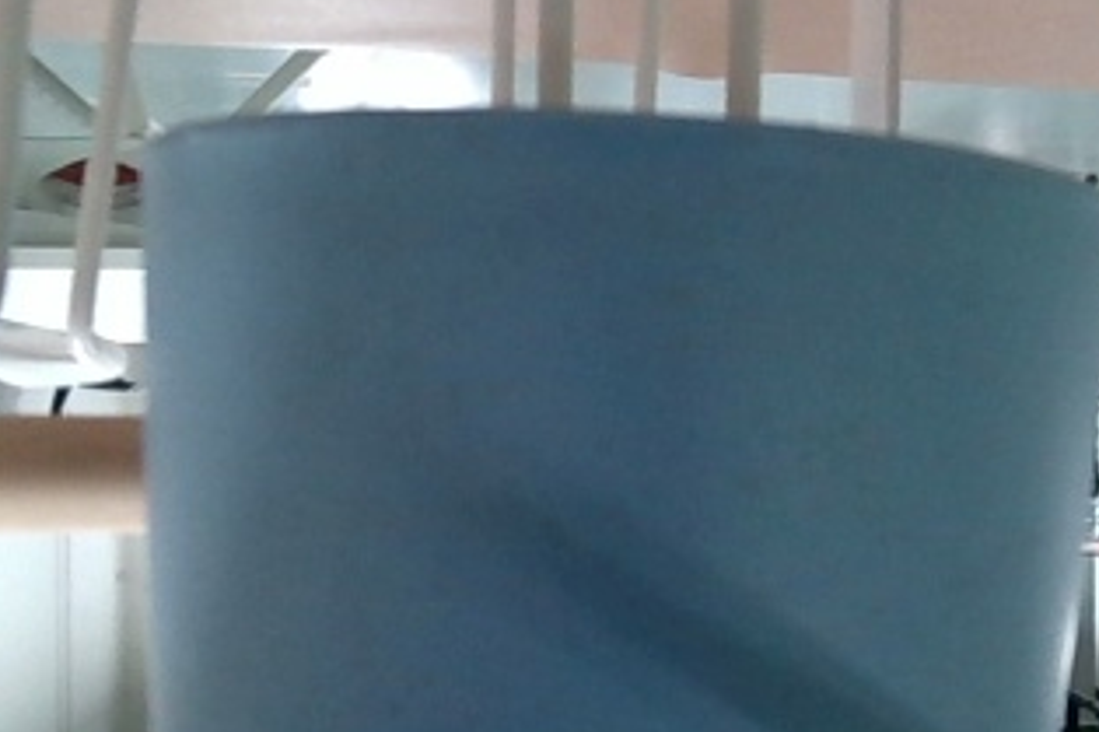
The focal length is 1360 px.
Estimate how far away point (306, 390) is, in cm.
9.1
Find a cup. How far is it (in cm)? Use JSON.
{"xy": [617, 688], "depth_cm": 9.0}
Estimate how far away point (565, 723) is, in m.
0.090
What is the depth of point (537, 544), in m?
0.089
